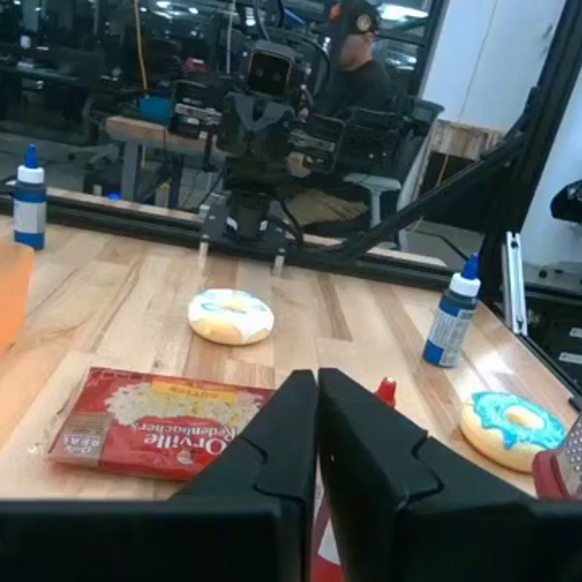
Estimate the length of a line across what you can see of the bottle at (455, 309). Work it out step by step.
Real size ≈ 11.9 cm
Edges: (436, 365), (475, 255)
Size in pixels = √((475 − 436)² + (365 − 255)²) = 117 px
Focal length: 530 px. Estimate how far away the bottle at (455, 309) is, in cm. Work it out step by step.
Distance = focal length × real size / size in pixels = 530 × 11.9 / 117 = 53.9 cm
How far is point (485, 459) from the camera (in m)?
0.409
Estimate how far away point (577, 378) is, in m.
0.829
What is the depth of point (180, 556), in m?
0.035
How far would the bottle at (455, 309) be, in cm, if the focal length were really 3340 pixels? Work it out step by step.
Distance = focal length × real size / size in pixels = 3340 × 11.9 / 117 = 339.7 cm
